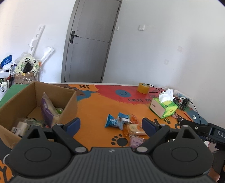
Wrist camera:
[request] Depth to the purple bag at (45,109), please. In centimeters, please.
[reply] Around 23.2 centimeters
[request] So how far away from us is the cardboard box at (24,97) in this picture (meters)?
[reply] Around 0.221 meters
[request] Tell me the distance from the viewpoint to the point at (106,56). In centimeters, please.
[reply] Around 200.4 centimeters
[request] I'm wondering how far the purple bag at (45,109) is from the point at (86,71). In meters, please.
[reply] Around 1.850 meters
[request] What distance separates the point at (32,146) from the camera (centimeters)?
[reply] Around 5.1 centimeters
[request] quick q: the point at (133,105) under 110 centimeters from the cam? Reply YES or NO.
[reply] YES
